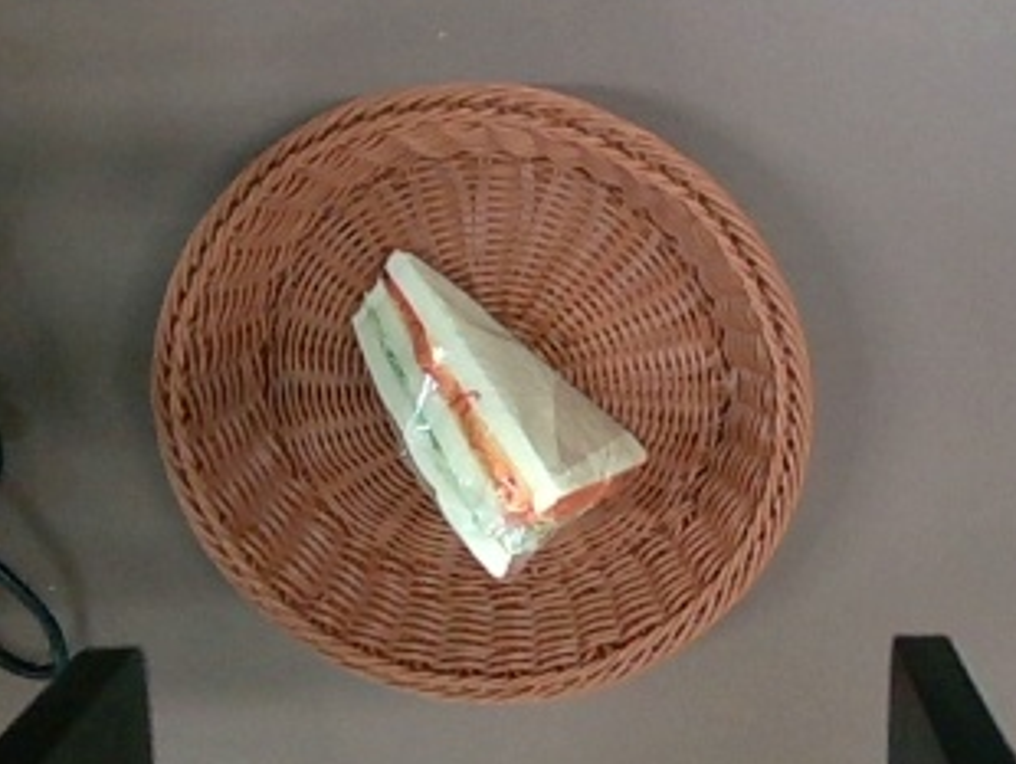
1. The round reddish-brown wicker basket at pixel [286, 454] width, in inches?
11.5
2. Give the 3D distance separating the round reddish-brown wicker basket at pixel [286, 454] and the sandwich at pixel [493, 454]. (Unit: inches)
6.1
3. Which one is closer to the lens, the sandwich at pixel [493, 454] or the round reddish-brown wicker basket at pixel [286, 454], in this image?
sandwich
